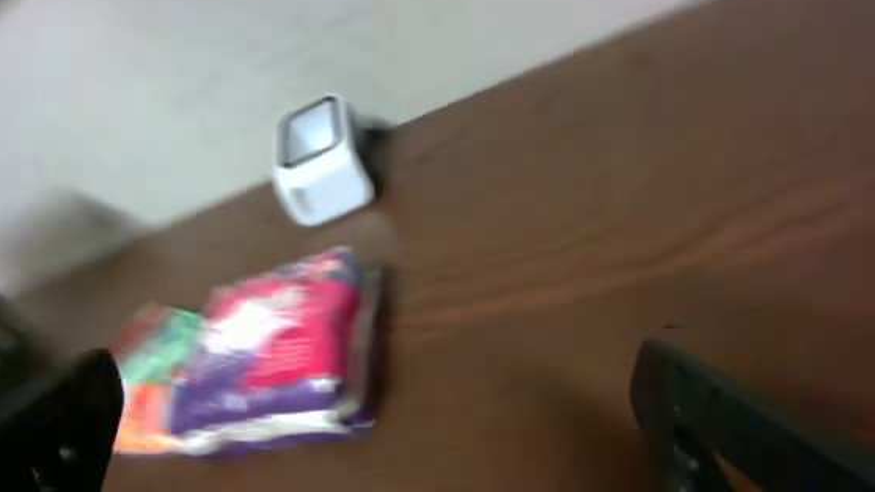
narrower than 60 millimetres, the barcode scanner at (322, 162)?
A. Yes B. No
B

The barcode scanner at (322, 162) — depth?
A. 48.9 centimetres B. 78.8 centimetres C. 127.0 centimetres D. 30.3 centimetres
A

